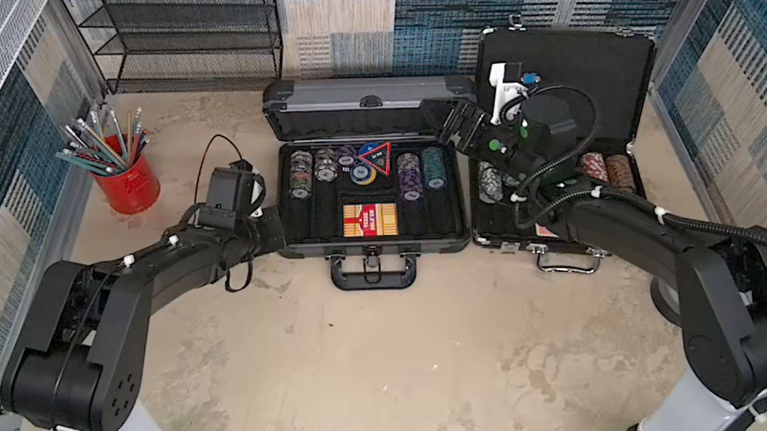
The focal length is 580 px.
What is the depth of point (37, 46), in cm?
105.3
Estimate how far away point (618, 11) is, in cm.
114.6
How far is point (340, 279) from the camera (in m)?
0.928
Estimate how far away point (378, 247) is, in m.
0.935
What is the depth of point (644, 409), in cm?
82.0
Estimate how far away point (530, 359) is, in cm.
86.8
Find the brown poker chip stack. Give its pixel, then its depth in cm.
(621, 183), 101.3 cm
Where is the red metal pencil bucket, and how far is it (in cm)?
(135, 189), 97.9 cm
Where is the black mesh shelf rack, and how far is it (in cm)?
(163, 5), 112.1 cm
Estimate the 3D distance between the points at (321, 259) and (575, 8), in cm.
69.6
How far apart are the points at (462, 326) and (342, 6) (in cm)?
62.6
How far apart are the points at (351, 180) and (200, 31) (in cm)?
43.3
